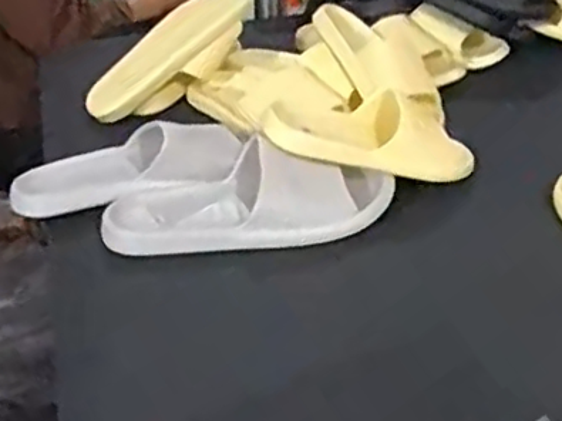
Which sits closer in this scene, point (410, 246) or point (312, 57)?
point (410, 246)

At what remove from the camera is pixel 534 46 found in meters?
1.170

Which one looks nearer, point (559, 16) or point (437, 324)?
point (437, 324)

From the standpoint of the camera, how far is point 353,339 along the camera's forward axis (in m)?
0.804

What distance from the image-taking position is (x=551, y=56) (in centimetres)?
115.9

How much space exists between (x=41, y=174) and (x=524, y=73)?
676mm

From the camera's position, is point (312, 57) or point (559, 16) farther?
point (559, 16)

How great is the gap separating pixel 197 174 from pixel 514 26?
1.965 ft

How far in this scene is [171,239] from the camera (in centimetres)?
77.1

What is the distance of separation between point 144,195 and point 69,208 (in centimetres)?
7.9

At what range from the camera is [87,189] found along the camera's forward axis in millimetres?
826

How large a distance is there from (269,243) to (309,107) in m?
0.231

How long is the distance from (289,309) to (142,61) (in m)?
0.413

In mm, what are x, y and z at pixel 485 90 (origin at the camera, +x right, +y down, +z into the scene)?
(278, -163, 1086)

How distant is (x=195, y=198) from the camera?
823 mm

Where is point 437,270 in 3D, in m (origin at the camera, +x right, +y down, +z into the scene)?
(0.154, 0.059, 0.786)

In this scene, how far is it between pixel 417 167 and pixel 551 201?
14.1 cm

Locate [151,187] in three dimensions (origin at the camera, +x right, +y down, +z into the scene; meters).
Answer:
(-0.134, -0.024, 0.824)

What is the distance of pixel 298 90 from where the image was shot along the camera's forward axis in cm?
97.7

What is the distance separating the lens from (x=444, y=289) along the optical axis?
2.580 feet

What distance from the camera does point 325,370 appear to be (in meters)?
0.809

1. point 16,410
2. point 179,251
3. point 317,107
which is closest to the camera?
point 179,251

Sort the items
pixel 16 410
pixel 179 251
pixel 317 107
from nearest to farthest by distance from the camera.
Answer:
1. pixel 179 251
2. pixel 317 107
3. pixel 16 410
